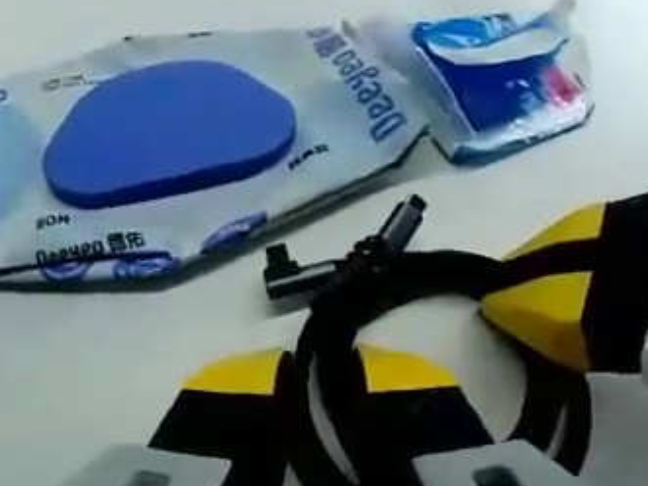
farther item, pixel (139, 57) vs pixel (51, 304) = pixel (139, 57)
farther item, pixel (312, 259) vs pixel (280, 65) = pixel (280, 65)
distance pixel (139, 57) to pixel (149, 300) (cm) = 12.6
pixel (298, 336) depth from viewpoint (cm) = 14.2
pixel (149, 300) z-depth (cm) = 13.7
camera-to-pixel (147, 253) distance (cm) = 13.6
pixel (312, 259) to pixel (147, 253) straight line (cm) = 6.0
